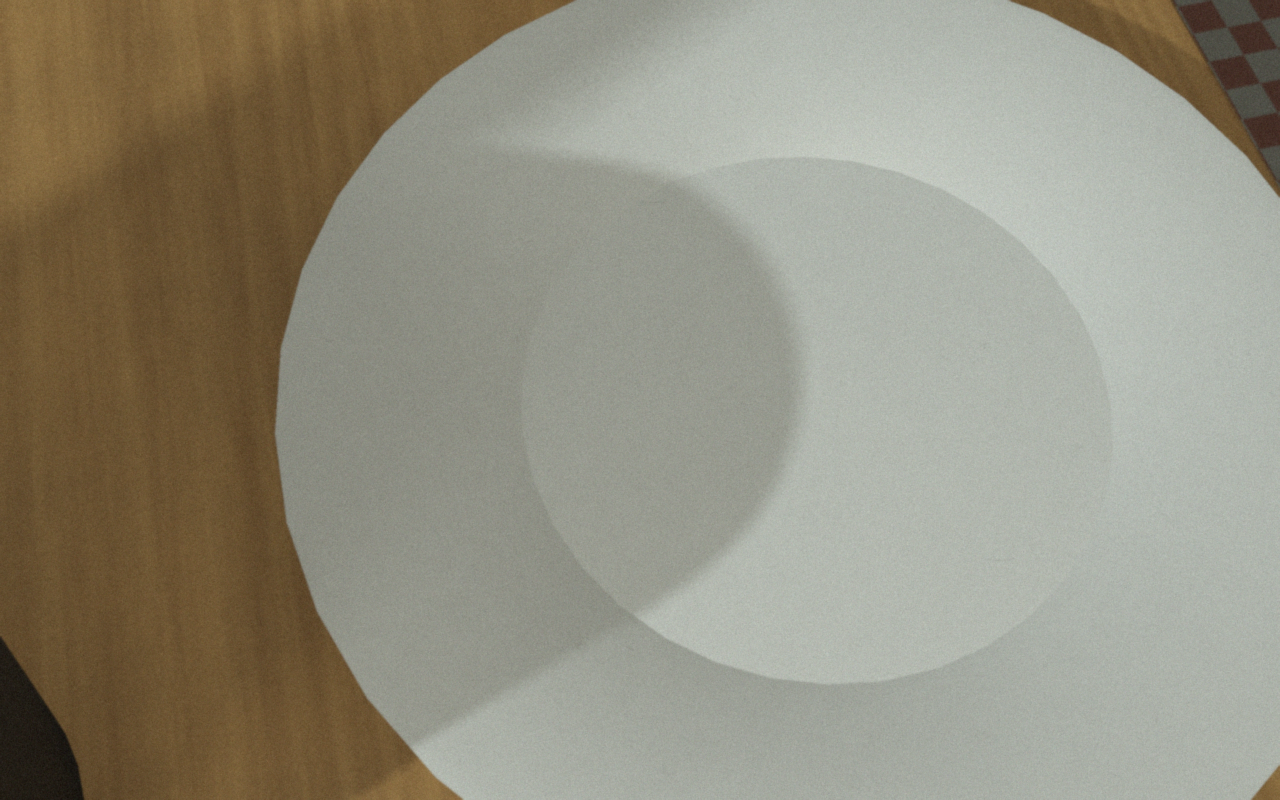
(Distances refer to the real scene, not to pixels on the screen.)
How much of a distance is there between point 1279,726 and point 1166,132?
0.106m

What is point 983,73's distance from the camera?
0.247 metres

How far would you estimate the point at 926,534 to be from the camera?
8.43 inches

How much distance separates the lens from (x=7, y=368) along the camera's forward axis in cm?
23.1

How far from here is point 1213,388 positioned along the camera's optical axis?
0.220m

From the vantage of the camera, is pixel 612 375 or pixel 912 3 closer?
pixel 612 375

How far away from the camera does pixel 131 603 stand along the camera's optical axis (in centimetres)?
21.2

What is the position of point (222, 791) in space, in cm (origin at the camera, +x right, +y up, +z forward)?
(-6.2, -5.8, 19.9)

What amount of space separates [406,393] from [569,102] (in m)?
0.064

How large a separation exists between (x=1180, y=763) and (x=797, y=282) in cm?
9.8

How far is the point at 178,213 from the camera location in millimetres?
246

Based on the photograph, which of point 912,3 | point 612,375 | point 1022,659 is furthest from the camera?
point 912,3

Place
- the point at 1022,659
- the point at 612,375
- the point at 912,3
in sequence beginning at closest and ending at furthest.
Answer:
the point at 1022,659, the point at 612,375, the point at 912,3

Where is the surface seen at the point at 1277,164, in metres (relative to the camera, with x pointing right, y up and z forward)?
(0.629, 0.232, 1.324)

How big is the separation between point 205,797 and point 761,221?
0.132 metres

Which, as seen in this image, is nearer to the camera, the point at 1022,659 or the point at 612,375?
the point at 1022,659

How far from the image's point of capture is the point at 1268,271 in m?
0.226

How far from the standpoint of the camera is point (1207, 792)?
186 mm

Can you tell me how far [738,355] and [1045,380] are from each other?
2.05 inches

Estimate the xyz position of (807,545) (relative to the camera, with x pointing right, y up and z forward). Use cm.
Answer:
(2.7, -2.3, 21.3)

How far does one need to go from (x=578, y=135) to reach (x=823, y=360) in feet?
0.198

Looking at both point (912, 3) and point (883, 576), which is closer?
point (883, 576)

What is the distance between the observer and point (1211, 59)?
54.50 inches
